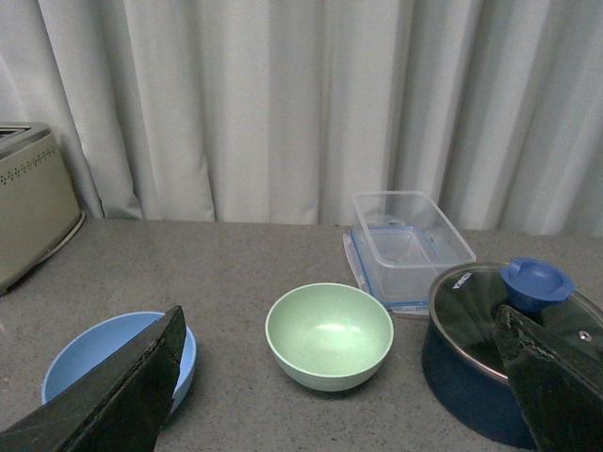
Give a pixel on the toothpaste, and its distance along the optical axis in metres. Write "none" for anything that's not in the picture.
none
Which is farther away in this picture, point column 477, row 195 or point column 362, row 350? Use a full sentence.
As for point column 477, row 195 and point column 362, row 350, the farther away is point column 477, row 195.
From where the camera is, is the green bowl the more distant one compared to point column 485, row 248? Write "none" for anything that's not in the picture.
No
